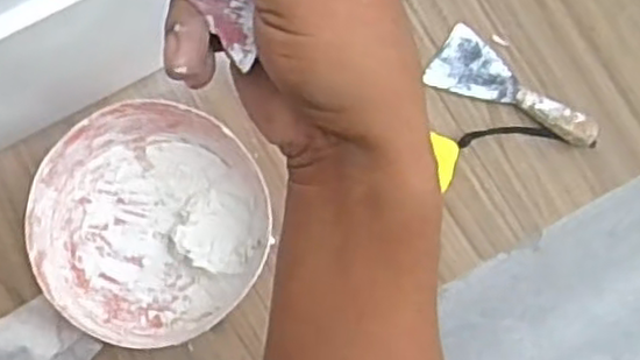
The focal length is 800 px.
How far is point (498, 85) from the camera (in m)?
0.738
